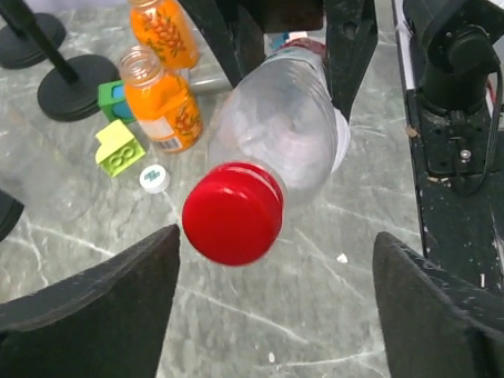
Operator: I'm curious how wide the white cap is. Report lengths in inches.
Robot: I'd estimate 1.2 inches.
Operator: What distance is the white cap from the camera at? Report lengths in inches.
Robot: 18.3 inches from the camera.
